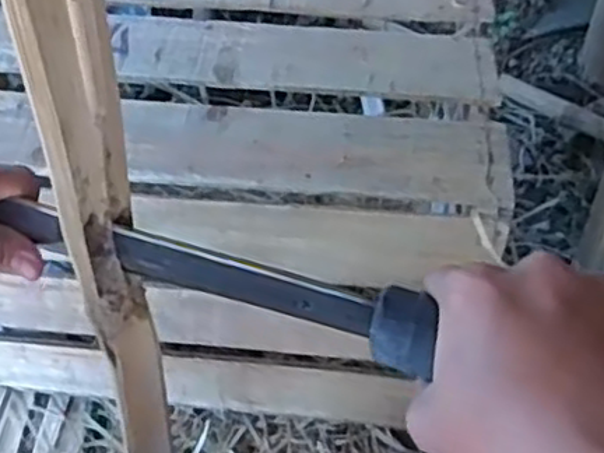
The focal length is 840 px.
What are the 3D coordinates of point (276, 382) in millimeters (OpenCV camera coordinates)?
(-28, 161, 887)

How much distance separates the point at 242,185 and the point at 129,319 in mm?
264

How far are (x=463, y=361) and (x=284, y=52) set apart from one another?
0.504 m

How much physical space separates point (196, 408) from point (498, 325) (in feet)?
2.220

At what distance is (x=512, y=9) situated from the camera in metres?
1.442

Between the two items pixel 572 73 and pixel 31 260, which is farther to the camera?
pixel 572 73

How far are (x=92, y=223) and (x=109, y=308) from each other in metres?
0.062

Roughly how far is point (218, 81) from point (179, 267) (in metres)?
0.395

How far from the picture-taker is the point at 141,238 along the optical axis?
0.378 metres

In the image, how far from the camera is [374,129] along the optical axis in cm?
71.7

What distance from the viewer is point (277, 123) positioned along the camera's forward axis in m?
0.708

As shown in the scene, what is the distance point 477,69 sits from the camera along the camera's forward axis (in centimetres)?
76.8

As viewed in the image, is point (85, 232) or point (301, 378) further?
point (301, 378)

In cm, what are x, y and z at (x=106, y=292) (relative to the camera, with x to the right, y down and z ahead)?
(-9.4, 3.2, 40.4)

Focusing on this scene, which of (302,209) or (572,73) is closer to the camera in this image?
(302,209)

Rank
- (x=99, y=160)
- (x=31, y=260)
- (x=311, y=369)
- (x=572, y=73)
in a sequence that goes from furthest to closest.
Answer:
(x=572, y=73), (x=311, y=369), (x=31, y=260), (x=99, y=160)

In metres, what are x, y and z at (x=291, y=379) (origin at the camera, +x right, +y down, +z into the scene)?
(-0.012, 0.157, 0.884)

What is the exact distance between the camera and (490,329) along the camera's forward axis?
1.015ft

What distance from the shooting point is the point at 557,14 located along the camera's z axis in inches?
56.72

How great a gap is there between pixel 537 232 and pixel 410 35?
0.470 meters

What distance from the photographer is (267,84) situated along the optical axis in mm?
750

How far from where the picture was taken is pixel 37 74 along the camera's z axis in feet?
0.938

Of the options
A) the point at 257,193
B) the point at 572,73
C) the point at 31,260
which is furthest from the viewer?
the point at 572,73
